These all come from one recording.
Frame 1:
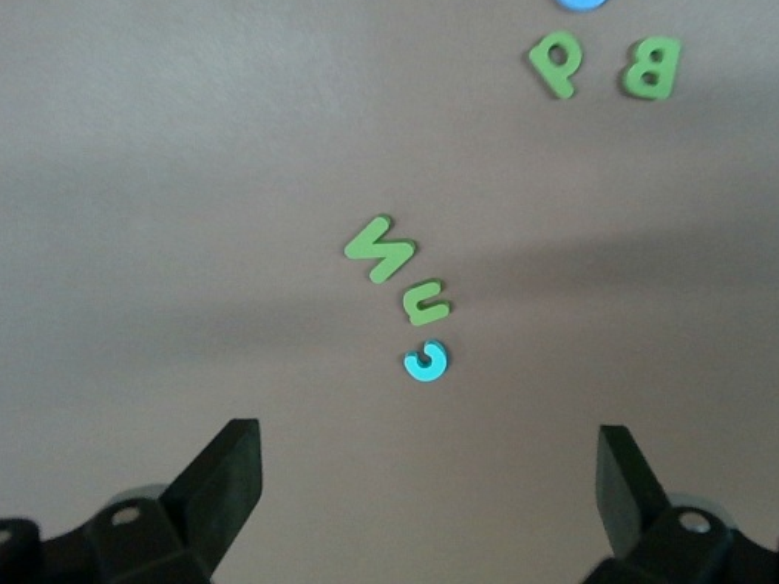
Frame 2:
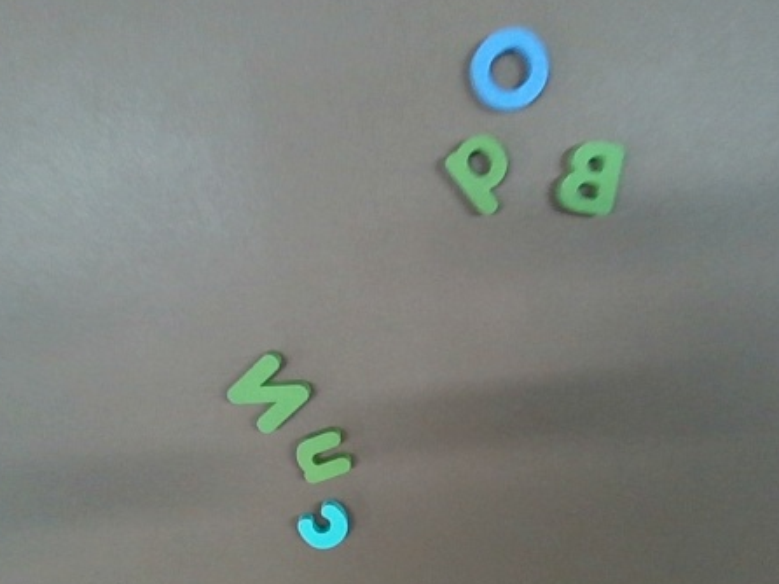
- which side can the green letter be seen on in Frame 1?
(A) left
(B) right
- (B) right
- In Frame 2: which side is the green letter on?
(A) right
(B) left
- (A) right
